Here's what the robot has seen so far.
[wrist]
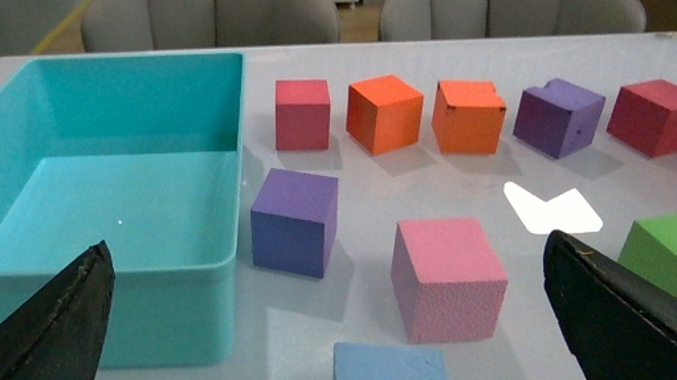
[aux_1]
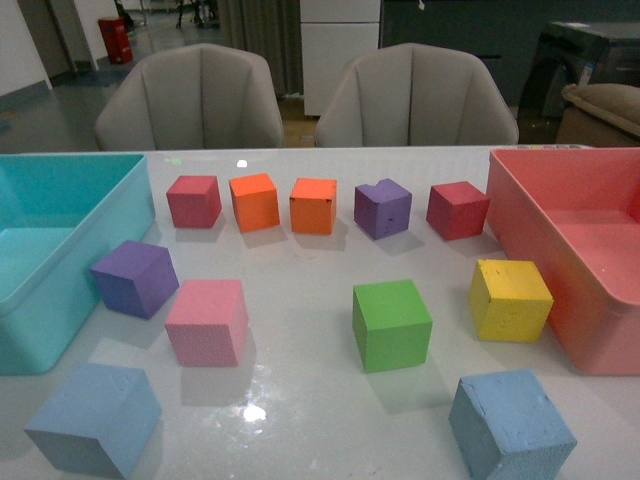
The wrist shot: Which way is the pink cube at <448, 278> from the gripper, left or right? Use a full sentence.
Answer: Measured against the claw, the pink cube at <448, 278> lies right.
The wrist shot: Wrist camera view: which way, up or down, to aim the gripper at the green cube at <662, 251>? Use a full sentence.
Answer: To point right at the green cube at <662, 251>, the image-frame shift for the gripper is down.
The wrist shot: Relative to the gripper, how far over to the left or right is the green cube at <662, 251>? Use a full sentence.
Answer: With respect to the gripper tips, the lateral displacement of the green cube at <662, 251> is 0.265 m to the right.
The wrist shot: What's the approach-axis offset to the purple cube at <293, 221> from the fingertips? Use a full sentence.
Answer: Projected onto the approach axis, the distance from the fingertips to the purple cube at <293, 221> comes to 0.230 m.
